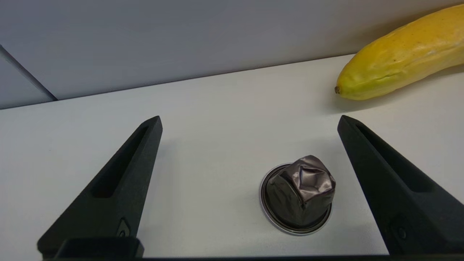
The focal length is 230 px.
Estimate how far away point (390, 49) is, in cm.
13.2
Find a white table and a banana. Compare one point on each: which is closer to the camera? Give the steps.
White table: at (217, 109), depth ≈ 16.3 cm
Banana: at (402, 57), depth ≈ 13.0 cm
Compare the depths: 13.0 < 16.3
Answer: banana
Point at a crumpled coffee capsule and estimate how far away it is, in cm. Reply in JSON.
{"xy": [299, 193], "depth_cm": 9.5}
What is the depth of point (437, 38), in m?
0.134
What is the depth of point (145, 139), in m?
0.099
